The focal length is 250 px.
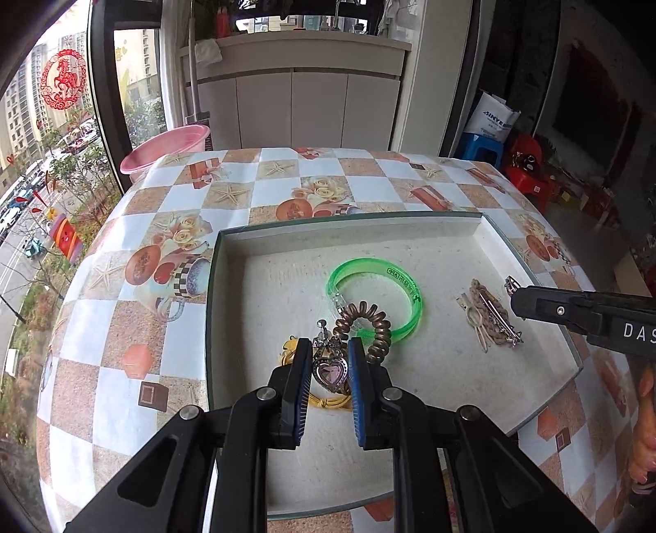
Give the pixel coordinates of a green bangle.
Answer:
[375, 299]

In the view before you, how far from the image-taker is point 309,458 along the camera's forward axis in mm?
128

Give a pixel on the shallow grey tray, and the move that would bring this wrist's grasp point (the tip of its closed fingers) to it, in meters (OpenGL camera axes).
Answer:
(437, 389), offset (0.077, -0.044, -0.028)

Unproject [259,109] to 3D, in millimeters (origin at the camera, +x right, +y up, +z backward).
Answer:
(-379, 910, -1082)

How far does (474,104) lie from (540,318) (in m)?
1.615

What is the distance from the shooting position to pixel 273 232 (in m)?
0.215

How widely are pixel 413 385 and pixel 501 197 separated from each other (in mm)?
384

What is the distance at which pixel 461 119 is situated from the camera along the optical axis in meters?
1.084

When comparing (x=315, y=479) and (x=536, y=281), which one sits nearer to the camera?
(x=315, y=479)

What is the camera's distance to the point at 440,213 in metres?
0.243

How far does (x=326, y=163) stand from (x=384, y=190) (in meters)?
0.105

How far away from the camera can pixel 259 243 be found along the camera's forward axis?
0.219 m

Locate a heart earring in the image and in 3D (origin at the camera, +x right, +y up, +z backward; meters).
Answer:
(330, 371), at (0.000, -0.046, -0.122)

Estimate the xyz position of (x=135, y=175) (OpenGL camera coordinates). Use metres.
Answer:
(-0.690, 0.371, -0.641)

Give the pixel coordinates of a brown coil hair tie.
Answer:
(364, 328)

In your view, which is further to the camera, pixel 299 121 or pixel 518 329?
pixel 299 121

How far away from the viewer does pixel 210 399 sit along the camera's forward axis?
0.381 ft

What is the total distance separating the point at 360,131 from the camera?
126.7cm

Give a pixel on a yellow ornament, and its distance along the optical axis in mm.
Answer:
[328, 402], 147 mm

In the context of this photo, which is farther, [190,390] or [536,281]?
[536,281]

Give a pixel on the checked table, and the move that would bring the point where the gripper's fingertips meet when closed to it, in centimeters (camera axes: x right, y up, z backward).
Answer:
(163, 328), offset (-13.5, -0.4, -4.0)

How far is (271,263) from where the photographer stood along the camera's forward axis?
22.4 cm

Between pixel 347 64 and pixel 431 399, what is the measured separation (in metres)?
1.406
